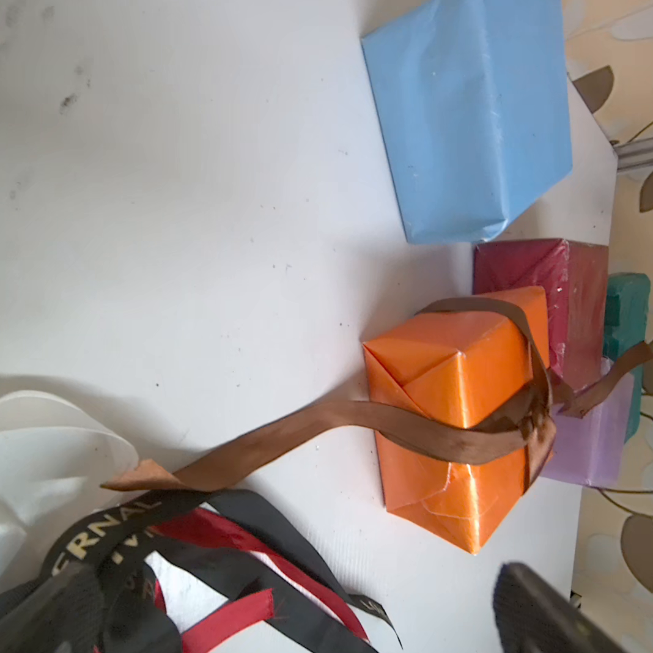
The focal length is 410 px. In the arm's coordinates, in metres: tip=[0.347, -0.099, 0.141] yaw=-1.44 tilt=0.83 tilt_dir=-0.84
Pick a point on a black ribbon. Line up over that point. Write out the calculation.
Black ribbon: at (119, 526)
Going straight down, the gripper lands at: (115, 461)
Error right in the image ≈ -0.009 m
Error up in the image ≈ -0.015 m
Image right, in the arm's axes = (cos(yaw), sin(yaw)) = (cos(-1.44), sin(-1.44)) = (0.130, -0.991)
Image up, in the arm's axes = (-sin(yaw), cos(yaw)) = (0.991, 0.130)
Move = error right · image right + error up · image up = -0.009 · (0.130, -0.991) + (-0.015) · (0.991, 0.130) = (-0.016, 0.007) m
Goal = tip + move = (0.347, -0.099) + (-0.016, 0.007) = (0.331, -0.092) m
Distance to move = √((-0.016)² + 0.007²) = 0.017 m
Lined up before moving (within 0.02 m)? 0.017 < 0.02, so yes
